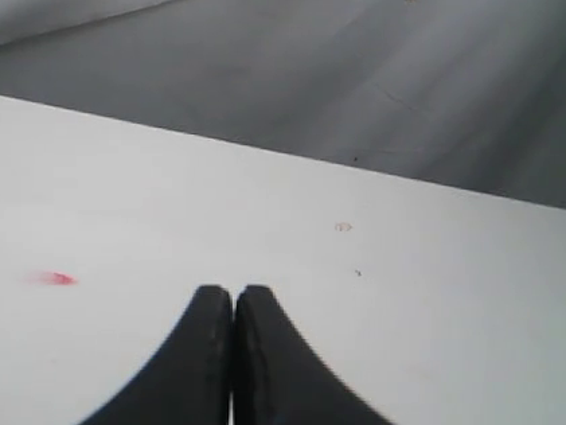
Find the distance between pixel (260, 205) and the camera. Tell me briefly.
Roughly 610 mm.
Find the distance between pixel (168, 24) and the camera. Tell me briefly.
Roughly 939 mm.
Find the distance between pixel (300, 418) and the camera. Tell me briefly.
Roughly 75 mm.
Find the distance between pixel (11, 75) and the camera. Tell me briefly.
Roughly 957 mm.
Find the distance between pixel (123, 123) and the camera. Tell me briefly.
Roughly 710 mm.
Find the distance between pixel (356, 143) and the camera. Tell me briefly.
Roughly 1049 mm.
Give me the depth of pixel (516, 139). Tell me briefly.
About 1037 mm from the camera.
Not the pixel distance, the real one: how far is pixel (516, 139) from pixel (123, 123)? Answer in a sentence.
They're about 618 mm apart.
